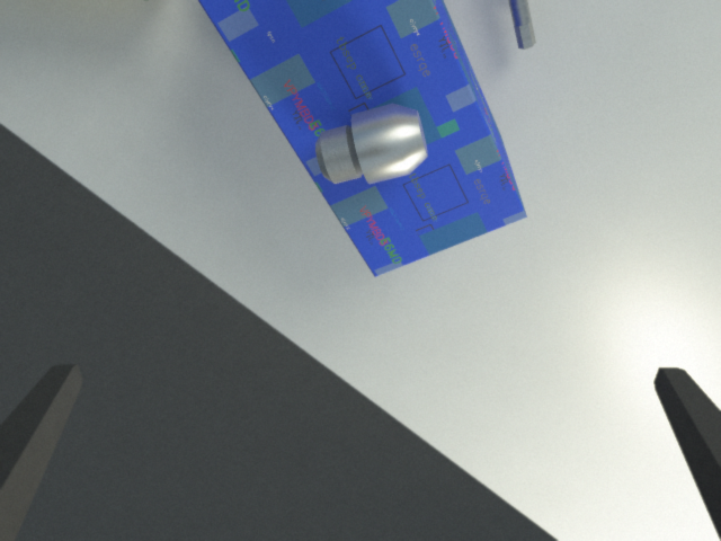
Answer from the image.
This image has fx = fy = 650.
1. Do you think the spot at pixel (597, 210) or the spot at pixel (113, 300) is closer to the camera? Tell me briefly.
The spot at pixel (597, 210), I think.
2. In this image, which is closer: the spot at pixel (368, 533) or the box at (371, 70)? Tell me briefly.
the box at (371, 70)
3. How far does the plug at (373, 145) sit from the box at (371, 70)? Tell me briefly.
Approximately 0.03 meters.
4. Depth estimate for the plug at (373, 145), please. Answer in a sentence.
The depth is 0.20 meters.
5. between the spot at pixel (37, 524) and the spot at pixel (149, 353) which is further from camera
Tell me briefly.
The spot at pixel (37, 524), by depth.
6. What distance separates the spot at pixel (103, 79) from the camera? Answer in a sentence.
I'd say 0.29 meters.
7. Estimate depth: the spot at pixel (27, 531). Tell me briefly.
2.01 meters.
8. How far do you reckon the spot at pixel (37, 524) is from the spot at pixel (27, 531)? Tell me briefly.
Close to 0.06 meters.
